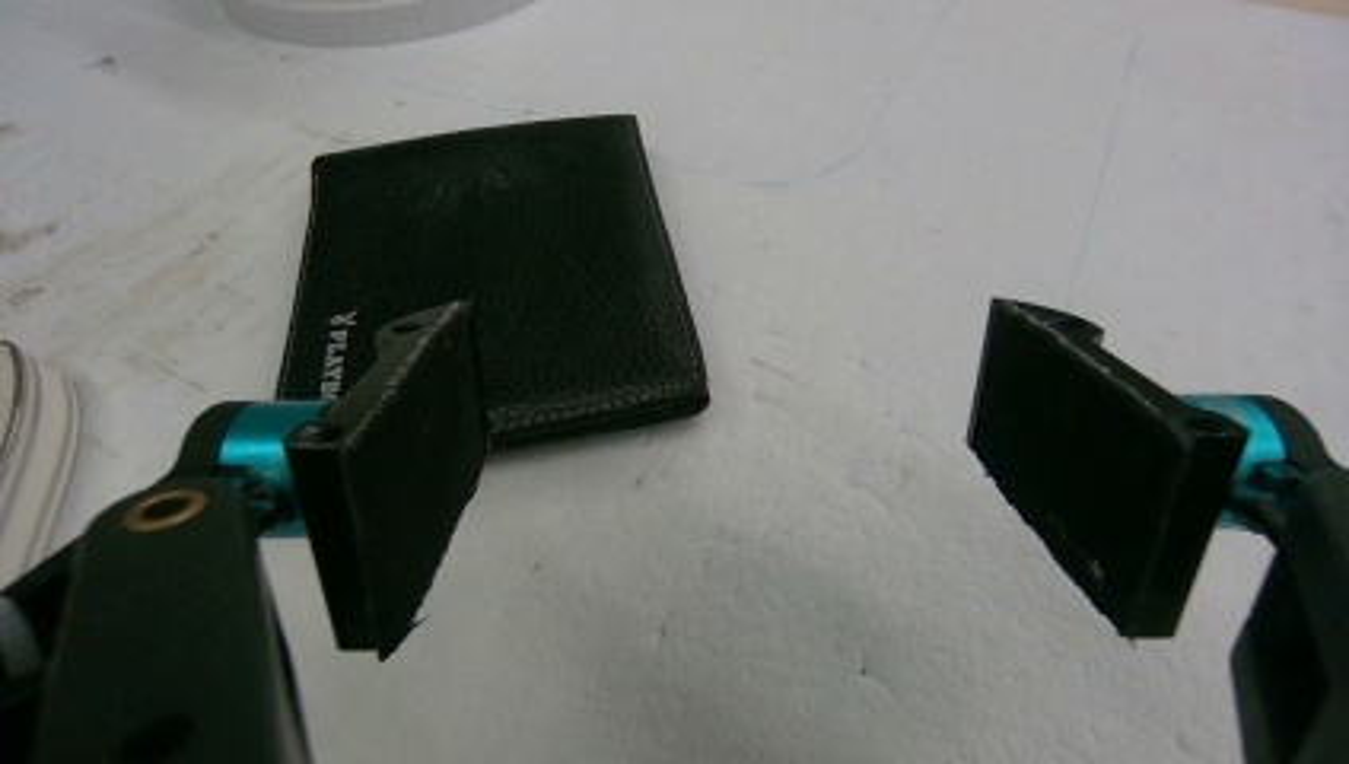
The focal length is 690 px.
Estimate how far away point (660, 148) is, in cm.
22.5
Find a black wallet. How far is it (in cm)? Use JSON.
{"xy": [497, 218], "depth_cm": 18.3}
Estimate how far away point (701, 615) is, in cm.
13.3
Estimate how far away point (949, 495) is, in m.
0.144
